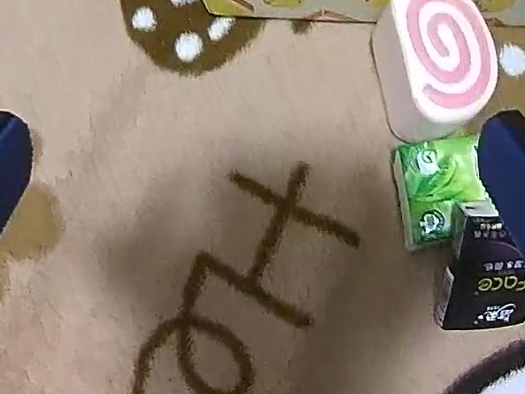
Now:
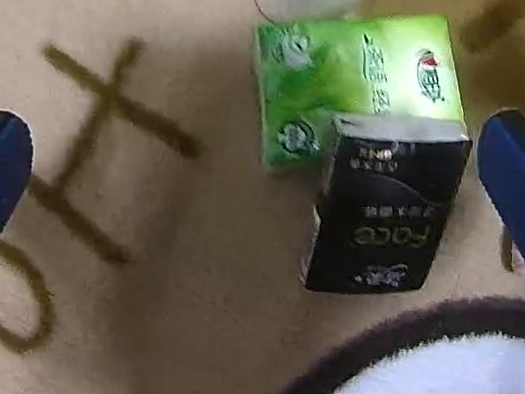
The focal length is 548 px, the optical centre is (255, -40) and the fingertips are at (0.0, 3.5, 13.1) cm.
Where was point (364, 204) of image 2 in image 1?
[484, 262]
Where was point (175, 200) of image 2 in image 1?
[343, 278]
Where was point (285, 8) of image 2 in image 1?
[417, 133]
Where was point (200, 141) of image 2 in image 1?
[359, 233]
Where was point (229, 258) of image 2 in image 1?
[386, 314]
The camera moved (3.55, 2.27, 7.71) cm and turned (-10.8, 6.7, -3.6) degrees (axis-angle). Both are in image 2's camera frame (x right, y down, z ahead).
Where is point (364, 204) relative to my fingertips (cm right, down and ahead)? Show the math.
Match in image 1: (484, 262)
Lens distortion: too large to triangulate
Depth by eye ≈ 15.8 cm
Right of the camera ≈ 3.4 cm
Down from the camera ≈ 7.7 cm
From the fingertips = (right, down, depth) - fingertips = (3.4, 7.7, 15.8) - (0.0, 3.5, 13.1) = (3.4, 4.2, 2.7) cm
Would closing now pinch that exact spot? no
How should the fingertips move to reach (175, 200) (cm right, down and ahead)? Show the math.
Match in image 1: (343, 278)
Lens distortion: too large to triangulate
Depth by eye ≈ 18.7 cm
Right of the camera ≈ -2.9 cm
Down from the camera ≈ 8.9 cm
From the fingertips = (right, down, depth) - fingertips = (-2.9, 8.9, 18.7) - (0.0, 3.5, 13.1) = (-2.9, 5.4, 5.6) cm
Would closing now pinch that exact spot? no
